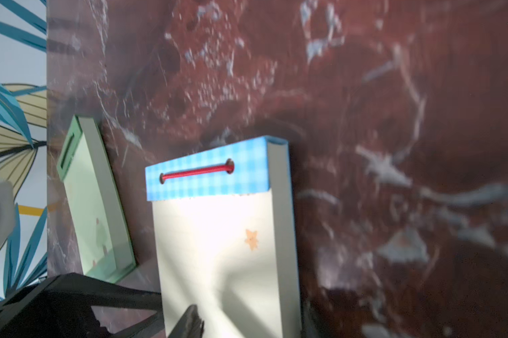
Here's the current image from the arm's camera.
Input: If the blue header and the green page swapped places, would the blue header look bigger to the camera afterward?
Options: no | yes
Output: no
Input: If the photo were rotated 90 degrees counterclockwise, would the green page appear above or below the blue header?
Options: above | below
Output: below
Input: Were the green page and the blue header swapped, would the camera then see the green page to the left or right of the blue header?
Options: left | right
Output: right
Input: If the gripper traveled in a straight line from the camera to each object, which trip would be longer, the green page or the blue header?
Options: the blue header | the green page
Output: the green page
